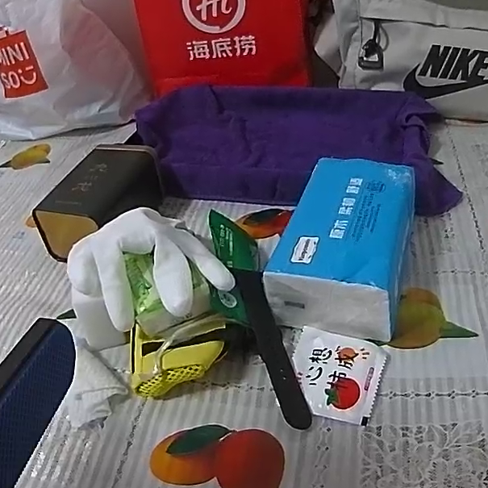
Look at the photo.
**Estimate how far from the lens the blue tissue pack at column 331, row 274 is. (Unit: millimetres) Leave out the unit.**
327

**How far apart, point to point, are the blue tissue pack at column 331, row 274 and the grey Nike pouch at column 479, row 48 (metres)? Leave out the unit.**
0.392

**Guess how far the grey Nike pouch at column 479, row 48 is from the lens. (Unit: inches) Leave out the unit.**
22.4

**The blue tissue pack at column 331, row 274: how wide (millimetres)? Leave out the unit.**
90

